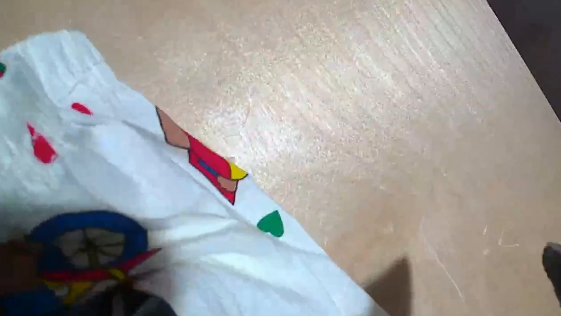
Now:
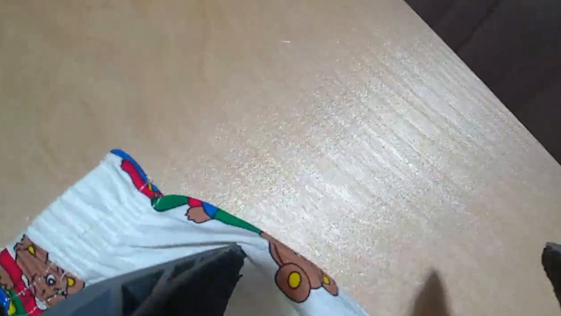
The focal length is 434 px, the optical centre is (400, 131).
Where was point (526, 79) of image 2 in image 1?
hidden
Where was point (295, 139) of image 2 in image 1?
[347, 17]
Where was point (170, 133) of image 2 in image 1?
out of view
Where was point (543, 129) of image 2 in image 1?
hidden
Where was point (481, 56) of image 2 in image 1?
hidden
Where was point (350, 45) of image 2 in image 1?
out of view
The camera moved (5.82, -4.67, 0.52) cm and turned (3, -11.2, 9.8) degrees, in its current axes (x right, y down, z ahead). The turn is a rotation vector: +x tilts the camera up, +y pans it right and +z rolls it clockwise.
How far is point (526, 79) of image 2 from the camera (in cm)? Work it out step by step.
Match in image 1: hidden, so can't triangulate
Depth by eye ≈ 91.2 cm
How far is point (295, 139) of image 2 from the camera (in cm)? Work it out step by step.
Match in image 1: (347, 17)
Lens distortion: small
Corrected for the turn = (347, 17) rotated by (-3, 11.2, -9.8) degrees = (416, 45)
Shift in x = 416 - 295 = 121 px
Pixels from centre = 416 - 400 = 16 px
Depth = (focal length · move right - pixels from centre · move ahead) / shift = (434 · 5.82 - 16 · 0.52) / 121 = (2525.88 - 8.32) / 121 = 2517.56 / 121 = 20.8 cm
